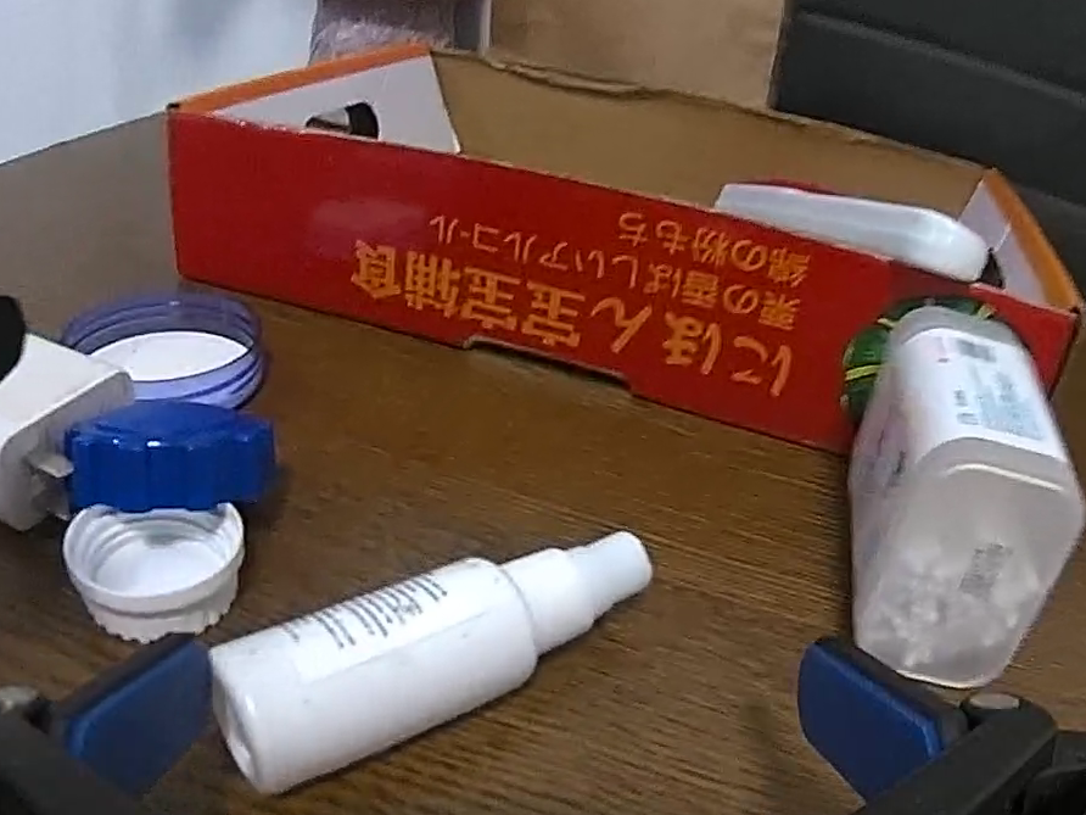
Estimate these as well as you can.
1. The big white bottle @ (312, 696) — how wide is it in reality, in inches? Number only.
1.1
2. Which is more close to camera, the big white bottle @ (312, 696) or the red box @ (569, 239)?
big white bottle
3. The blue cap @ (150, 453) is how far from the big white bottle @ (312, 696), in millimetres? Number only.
75
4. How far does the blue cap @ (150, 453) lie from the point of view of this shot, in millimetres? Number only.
190
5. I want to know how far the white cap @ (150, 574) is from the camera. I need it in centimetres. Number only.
18.0
